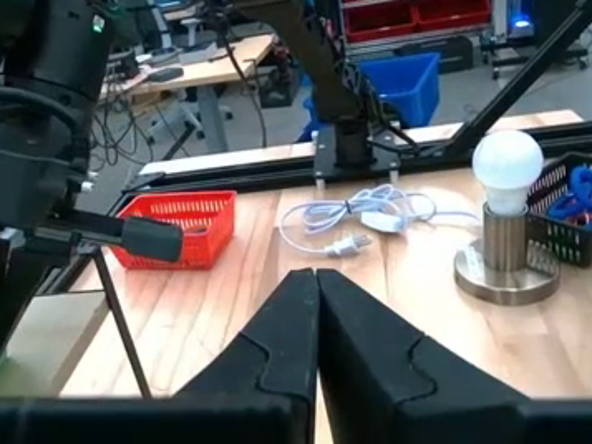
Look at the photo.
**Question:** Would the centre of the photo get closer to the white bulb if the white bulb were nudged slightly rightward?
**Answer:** no

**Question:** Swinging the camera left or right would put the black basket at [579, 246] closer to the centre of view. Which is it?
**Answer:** right

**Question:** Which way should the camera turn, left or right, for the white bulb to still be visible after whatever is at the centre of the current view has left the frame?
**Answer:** right

